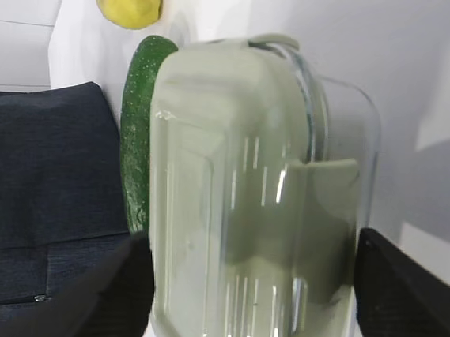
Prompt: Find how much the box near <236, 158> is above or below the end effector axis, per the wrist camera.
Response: 1.3 inches up

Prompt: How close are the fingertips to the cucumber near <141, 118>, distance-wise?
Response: 7.3 inches

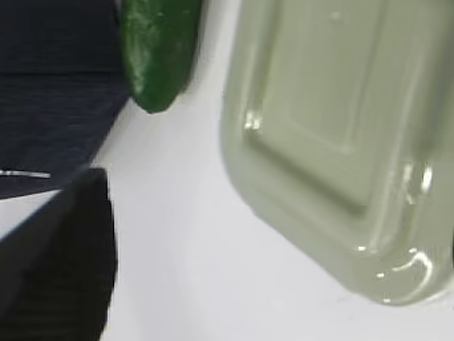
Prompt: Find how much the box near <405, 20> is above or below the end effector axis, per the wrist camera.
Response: 0.7 inches up

